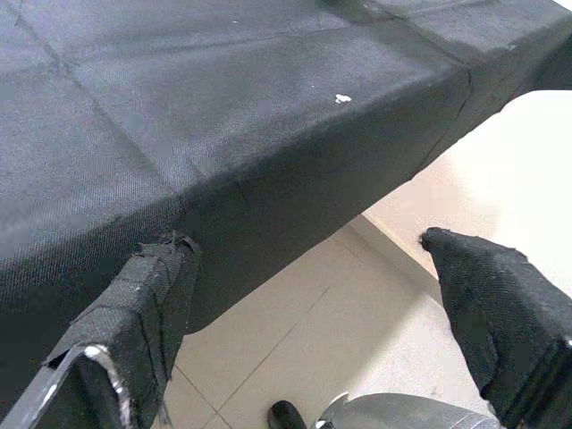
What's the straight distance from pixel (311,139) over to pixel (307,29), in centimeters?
10.5 centimeters
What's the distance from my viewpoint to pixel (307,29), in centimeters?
23.9 centimeters
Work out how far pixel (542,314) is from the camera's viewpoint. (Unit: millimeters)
64 millimeters
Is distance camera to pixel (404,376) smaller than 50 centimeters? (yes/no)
No
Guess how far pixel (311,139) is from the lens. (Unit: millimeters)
180 millimeters
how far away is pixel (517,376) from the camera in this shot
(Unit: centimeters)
6.8 centimeters
